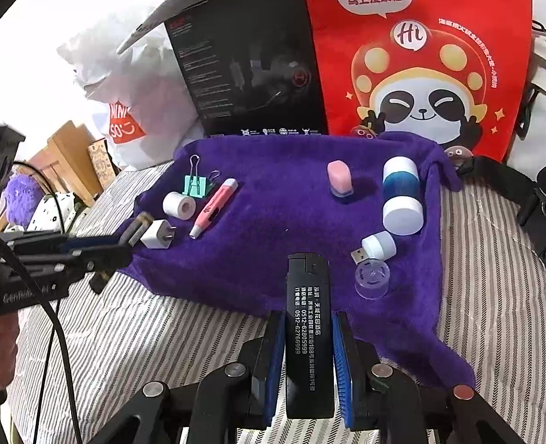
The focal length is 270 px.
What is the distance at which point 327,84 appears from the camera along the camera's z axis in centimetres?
27.5

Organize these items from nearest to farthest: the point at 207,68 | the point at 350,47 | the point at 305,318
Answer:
the point at 305,318
the point at 350,47
the point at 207,68

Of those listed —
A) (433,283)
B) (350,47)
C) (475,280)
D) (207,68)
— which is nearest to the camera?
(433,283)

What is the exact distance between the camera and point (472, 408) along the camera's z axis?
0.04 metres

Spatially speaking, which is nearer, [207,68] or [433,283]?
[433,283]

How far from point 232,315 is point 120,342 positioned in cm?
13.5

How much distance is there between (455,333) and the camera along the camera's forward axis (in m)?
0.15

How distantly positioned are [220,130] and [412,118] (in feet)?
0.94

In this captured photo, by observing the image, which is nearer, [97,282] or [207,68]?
[97,282]

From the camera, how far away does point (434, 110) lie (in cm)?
23.1

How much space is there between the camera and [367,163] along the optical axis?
278 mm

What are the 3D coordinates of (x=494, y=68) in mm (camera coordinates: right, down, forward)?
(206, -162, 163)

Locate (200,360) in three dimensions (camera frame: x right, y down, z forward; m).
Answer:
(-0.063, 0.111, 0.195)

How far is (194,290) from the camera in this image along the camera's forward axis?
21.4cm

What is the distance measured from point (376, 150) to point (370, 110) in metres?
0.05

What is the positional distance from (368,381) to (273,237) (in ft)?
0.64

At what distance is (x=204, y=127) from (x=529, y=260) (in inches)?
18.64

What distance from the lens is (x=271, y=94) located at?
329 millimetres

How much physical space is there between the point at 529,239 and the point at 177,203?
384 millimetres

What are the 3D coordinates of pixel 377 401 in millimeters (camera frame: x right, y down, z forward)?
(29, 52, 60)

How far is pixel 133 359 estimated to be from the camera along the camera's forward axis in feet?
0.69

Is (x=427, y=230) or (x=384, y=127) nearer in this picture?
(x=427, y=230)

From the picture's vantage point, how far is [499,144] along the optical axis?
215 millimetres
